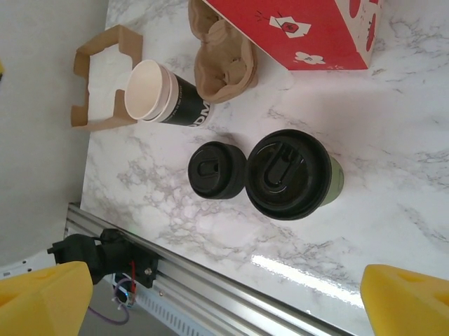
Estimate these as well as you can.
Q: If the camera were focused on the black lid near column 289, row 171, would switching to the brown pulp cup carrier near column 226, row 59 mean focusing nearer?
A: no
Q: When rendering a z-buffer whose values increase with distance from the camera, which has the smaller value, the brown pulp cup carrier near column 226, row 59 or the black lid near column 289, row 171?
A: the black lid
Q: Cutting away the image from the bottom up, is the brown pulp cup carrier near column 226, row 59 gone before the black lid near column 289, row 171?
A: no
